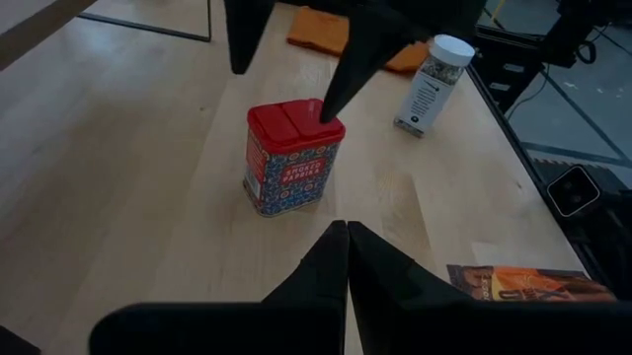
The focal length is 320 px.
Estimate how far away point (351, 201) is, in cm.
30.0
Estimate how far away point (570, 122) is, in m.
2.283
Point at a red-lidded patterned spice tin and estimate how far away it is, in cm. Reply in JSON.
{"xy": [292, 142], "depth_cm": 21.8}
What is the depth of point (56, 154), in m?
0.269
